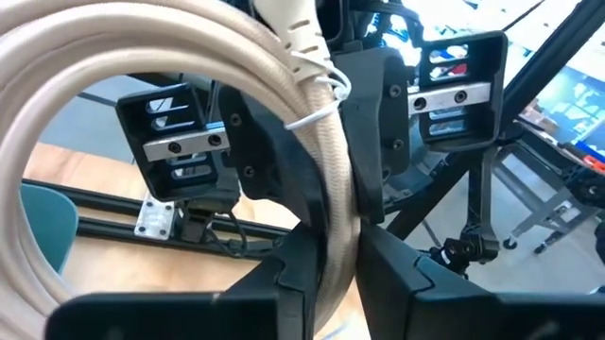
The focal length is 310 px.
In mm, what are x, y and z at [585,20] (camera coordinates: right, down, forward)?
(338, -185, 366)

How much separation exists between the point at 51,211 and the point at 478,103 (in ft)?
1.46

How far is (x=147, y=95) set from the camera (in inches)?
5.84

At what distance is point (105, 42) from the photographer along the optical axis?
85mm

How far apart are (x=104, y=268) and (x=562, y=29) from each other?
0.68m

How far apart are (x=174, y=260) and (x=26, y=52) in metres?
0.45

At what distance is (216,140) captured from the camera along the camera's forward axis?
155mm

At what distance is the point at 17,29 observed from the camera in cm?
8.2

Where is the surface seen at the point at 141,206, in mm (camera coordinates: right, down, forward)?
(-269, 54, 500)

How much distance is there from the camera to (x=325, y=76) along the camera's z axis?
0.08 m

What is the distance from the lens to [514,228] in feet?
8.51

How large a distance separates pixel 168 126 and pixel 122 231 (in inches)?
15.23

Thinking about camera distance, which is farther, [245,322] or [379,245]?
[379,245]

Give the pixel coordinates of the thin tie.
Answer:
[317,115]

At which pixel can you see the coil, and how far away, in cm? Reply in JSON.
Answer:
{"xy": [188, 57], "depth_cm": 8.5}

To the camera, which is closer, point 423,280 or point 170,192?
point 423,280

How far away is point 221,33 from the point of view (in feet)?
0.27

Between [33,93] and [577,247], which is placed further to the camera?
[577,247]

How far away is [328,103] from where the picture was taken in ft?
0.28
